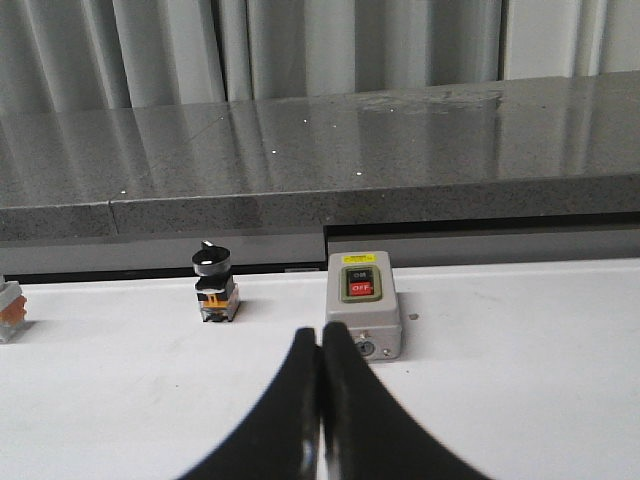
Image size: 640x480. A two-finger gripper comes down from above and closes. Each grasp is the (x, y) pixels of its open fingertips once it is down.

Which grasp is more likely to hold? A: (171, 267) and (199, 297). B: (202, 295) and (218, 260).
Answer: B

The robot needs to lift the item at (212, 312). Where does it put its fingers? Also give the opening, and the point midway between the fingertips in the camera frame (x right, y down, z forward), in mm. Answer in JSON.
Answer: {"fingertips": [[174, 275], [252, 278]], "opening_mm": 77, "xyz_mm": [-96, 45, 457]}

